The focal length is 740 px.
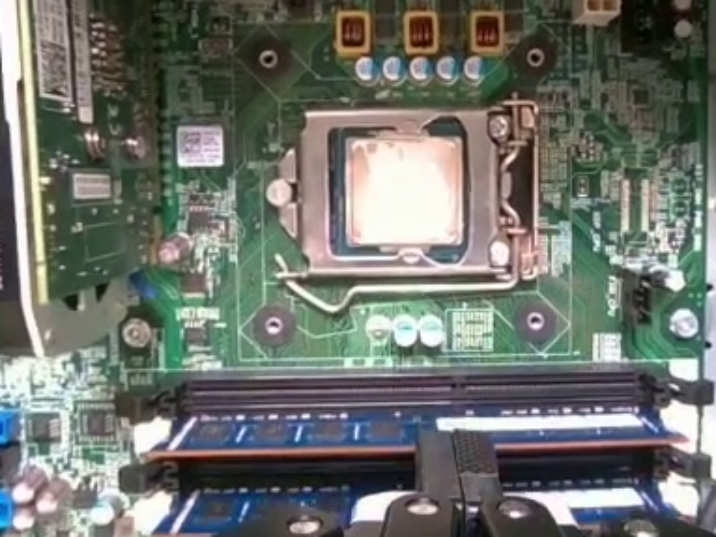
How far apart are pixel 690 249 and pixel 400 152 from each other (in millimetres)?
89

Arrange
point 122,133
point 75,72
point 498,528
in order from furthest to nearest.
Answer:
point 122,133, point 75,72, point 498,528

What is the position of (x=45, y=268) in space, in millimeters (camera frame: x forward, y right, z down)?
(142, -59, 0)

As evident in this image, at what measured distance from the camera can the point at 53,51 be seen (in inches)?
5.70

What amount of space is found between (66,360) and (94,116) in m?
0.08

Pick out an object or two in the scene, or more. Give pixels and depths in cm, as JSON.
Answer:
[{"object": "glossy green motherboard", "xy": [221, 75], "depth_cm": 20.7}, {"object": "square metal CPU socket", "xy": [400, 195], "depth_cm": 20.4}]

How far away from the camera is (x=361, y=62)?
199mm

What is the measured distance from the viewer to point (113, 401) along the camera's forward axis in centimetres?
21.8

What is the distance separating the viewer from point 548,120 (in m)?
0.21

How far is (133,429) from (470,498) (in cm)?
11.8

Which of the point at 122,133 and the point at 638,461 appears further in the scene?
the point at 638,461

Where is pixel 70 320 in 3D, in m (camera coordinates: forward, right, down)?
(0.160, -0.061, 0.011)

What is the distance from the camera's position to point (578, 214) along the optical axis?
0.21 meters

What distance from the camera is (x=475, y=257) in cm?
20.6

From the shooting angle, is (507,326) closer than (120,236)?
No

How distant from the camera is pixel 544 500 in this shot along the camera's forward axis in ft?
0.64

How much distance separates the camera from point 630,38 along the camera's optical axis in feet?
0.66

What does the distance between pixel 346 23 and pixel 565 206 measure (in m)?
0.08
